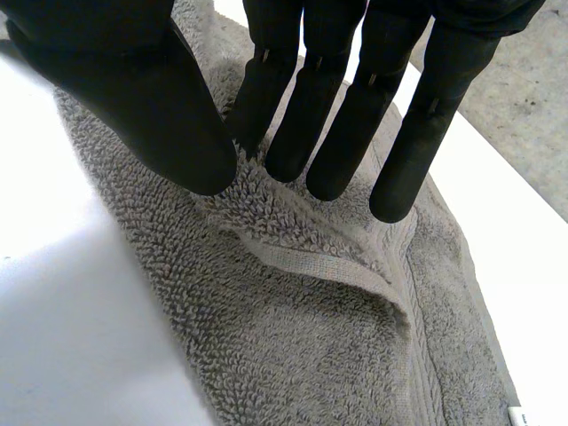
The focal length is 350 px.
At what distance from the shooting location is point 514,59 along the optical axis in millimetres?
506

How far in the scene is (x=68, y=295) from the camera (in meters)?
0.12

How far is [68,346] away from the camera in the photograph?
0.371 ft

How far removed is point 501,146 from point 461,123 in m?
0.08

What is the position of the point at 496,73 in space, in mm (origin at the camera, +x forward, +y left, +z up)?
(525, -327, 208)

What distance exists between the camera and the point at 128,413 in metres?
0.11

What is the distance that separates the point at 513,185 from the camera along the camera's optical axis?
0.48 metres

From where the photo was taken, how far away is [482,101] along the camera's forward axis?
548mm

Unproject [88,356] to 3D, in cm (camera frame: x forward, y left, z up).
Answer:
(11.4, 6.4, -4.8)

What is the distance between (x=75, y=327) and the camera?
11.7cm

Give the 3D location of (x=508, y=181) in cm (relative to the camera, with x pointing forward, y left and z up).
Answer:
(47.4, -31.1, 3.9)

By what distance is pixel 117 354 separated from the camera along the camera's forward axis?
0.12 meters

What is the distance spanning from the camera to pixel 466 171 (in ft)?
1.38
